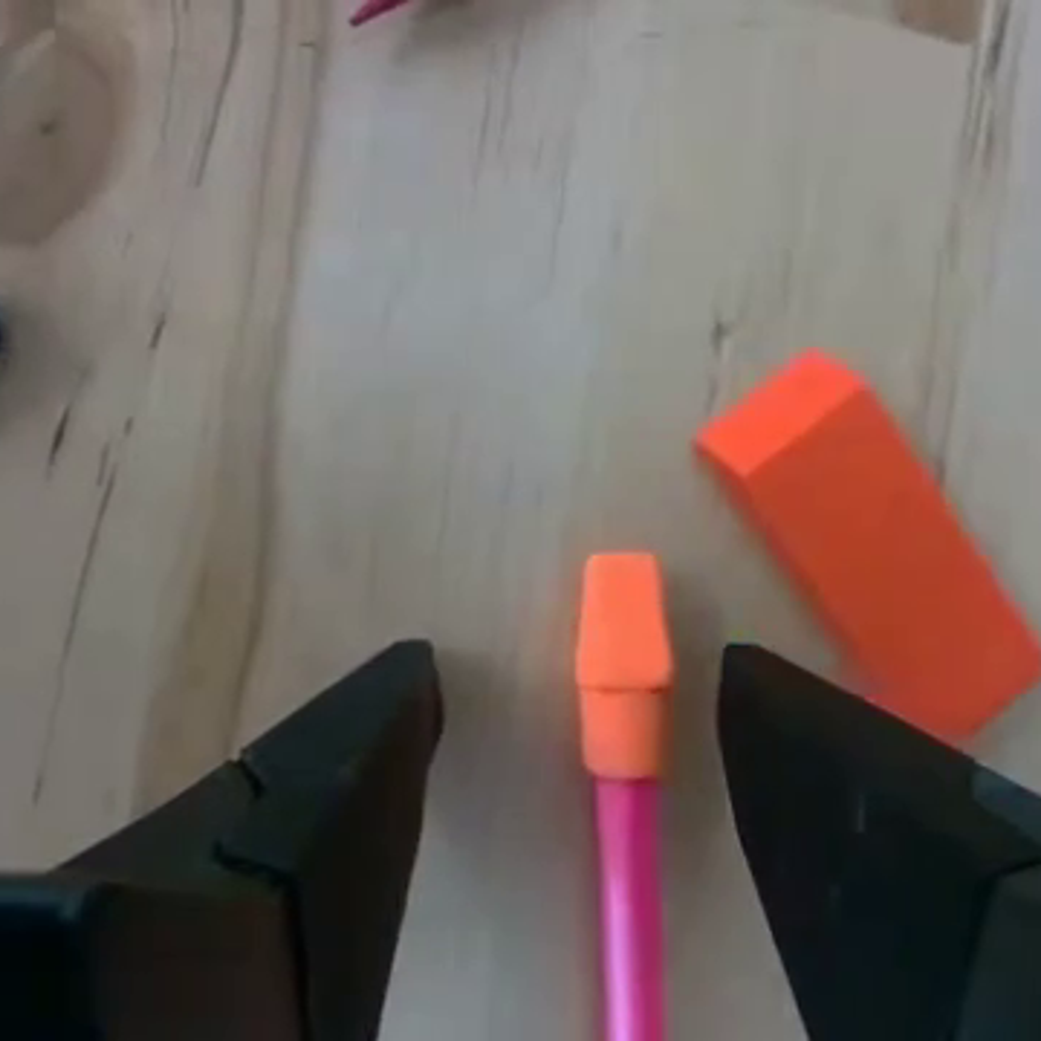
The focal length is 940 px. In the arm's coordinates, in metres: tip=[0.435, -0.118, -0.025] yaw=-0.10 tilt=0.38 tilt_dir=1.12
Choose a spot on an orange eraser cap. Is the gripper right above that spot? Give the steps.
Orange eraser cap: pixel (623, 660)
Where the gripper would land: (587, 692)
Offset right in the picture ≈ -0.002 m
Offset up in the picture ≈ 0.007 m
Picture right, in the arm's axes = (cos(yaw), sin(yaw)) = (cos(-0.10), sin(-0.10)) = (0.995, -0.100)
Picture up, in the arm's axes = (-sin(yaw), cos(yaw)) = (0.100, 0.995)
Move = offset right · picture right + offset up · picture up = -0.002 · (0.995, -0.100) + 0.007 · (0.100, 0.995) = (-0.001, 0.007) m
Target = tip + move = (0.435, -0.118) + (-0.001, 0.007) = (0.434, -0.111) m
Distance to move = √((-0.001)² + 0.007²) = 0.007 m
Lined up (within 0.02 m)? 0.007 < 0.02, so yes
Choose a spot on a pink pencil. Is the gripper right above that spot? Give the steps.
Pink pencil: pixel (626, 868)
Where the gripper would land: (587, 692)
Offset right in the picture ≈ -0.001 m
Offset up in the picture ≈ -0.013 m
Picture right, in the arm's axes = (cos(yaw), sin(yaw)) = (cos(-0.10), sin(-0.10)) = (0.995, -0.100)
Picture up, in the arm's axes = (-sin(yaw), cos(yaw)) = (0.100, 0.995)
Move = offset right · picture right + offset up · picture up = -0.001 · (0.995, -0.100) + (-0.013) · (0.100, 0.995) = (-0.002, -0.013) m
Target = tip + move = (0.435, -0.118) + (-0.002, -0.013) = (0.433, -0.131) m
Distance to move = √((-0.002)² + (-0.013)²) = 0.013 m
Lined up (within 0.02 m)? 0.013 < 0.02, so yes
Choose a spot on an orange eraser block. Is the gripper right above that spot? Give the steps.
Orange eraser block: pixel (871, 545)
Where the gripper would land: (587, 692)
Offset right in the picture ≈ 0.027 m
Offset up in the picture ≈ 0.018 m
Picture right, in the arm's axes = (cos(yaw), sin(yaw)) = (cos(-0.10), sin(-0.10)) = (0.995, -0.100)
Picture up, in the arm's axes = (-sin(yaw), cos(yaw)) = (0.100, 0.995)
Move = offset right · picture right + offset up · picture up = 0.027 · (0.995, -0.100) + 0.018 · (0.100, 0.995) = (0.029, 0.015) m
Target = tip + move = (0.435, -0.118) + (0.029, 0.015) = (0.464, -0.103) m
Distance to move = √(0.029² + 0.015²) = 0.033 m
Lined up (within 0.02 m)? 0.033 ≥ 0.02, so no
